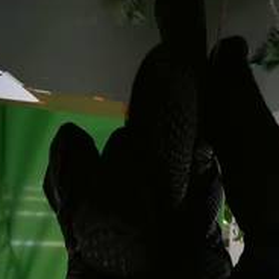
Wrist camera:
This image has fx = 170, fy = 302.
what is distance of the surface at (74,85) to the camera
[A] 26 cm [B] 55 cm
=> A
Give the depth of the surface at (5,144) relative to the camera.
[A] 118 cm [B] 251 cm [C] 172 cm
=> A
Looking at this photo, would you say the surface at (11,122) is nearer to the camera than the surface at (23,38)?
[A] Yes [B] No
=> B
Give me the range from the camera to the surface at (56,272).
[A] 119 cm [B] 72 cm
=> A
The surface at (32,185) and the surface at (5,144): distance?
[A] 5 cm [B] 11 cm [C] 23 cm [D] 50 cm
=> C
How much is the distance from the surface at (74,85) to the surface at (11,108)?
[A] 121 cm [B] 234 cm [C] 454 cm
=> A
